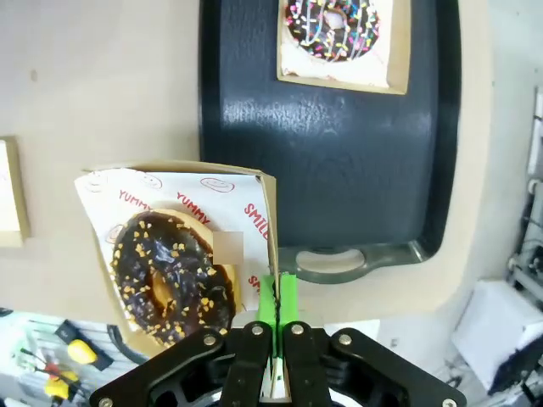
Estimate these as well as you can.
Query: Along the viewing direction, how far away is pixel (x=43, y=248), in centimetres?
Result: 34.6 cm.
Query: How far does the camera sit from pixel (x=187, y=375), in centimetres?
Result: 8.6 cm.
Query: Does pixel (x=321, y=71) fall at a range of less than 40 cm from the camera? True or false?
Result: True.
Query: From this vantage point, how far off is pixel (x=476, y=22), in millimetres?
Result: 285 mm.
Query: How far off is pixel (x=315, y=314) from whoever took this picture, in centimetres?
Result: 40.5 cm.
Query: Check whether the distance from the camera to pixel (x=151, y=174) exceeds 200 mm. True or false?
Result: False.
